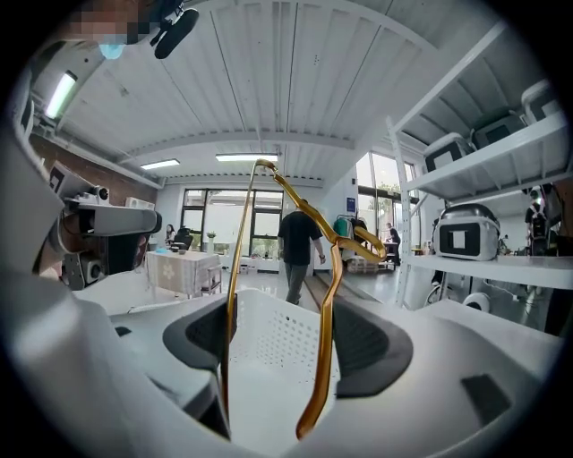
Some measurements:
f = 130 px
the basket distance from lens	0.25 metres
sensor-to-point (192, 205) distance	3.99 metres
lens-to-point (269, 285) distance	2.84 metres
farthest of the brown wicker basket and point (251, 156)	not found
